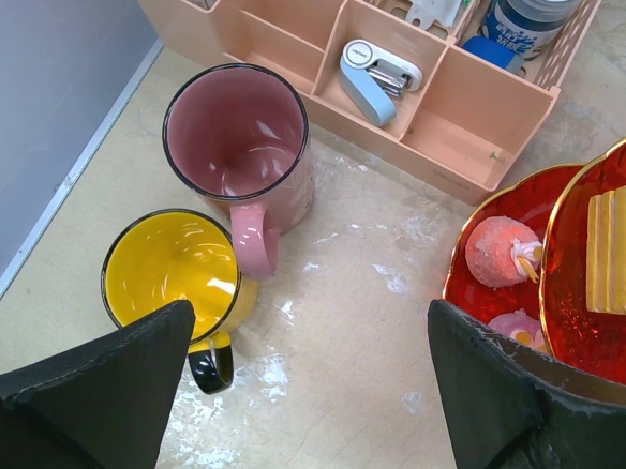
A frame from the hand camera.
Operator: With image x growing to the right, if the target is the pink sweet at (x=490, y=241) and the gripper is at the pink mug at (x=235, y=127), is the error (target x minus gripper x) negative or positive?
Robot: positive
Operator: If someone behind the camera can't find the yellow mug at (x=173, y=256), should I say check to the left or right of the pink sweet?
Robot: left
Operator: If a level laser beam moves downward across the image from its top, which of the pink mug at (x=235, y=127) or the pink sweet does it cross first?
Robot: the pink mug
